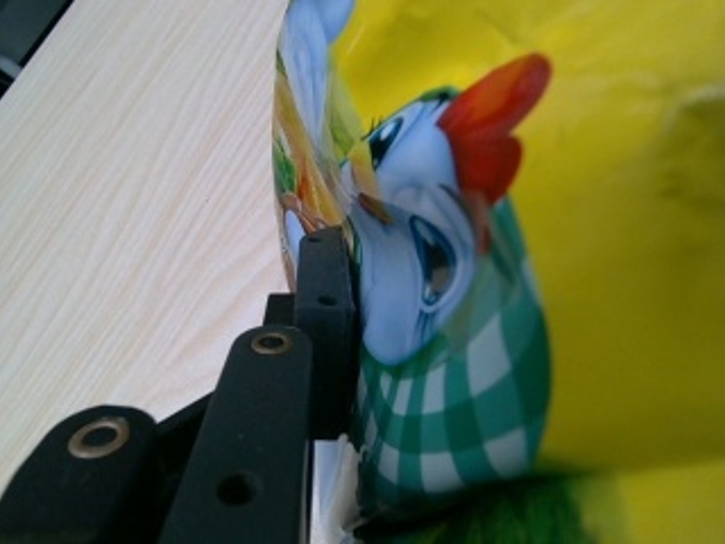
Pick the farther one: the spot at pixel (411,481) or the printed foil at pixel (594,282).
The spot at pixel (411,481)
The spot at pixel (23,125) is further than the spot at pixel (316,279) by how much? (Unit: centimetres)
26.6 cm
What distance separates the spot at pixel (232,139) from the camera? (Unit: centimetres)
25.5 cm
Which is the far one, the spot at pixel (395,393) or the spot at pixel (587,386)?
The spot at pixel (395,393)
How far does the printed foil at pixel (594,282) sit from the spot at pixel (23,125)? (Unit: centimetres)
43.9 cm
Find the distance between the spot at pixel (354,352) and the camera. (Unit: centimetres)
9.2 cm
What's the length of the vector from the spot at pixel (316,279) to the spot at pixel (354,352)? (Unit: centimetres)
1.6 cm
